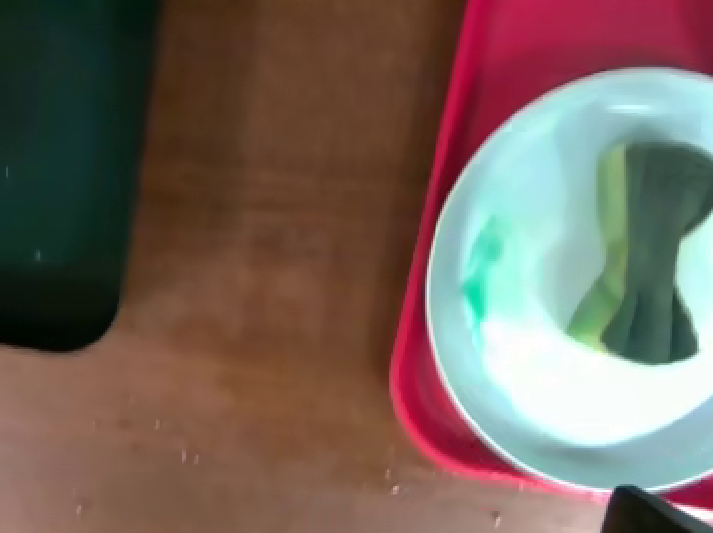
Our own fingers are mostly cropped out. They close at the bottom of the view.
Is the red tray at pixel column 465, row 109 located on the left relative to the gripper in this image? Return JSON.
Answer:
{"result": false}
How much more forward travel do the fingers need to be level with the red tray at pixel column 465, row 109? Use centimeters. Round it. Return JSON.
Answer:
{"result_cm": 23}
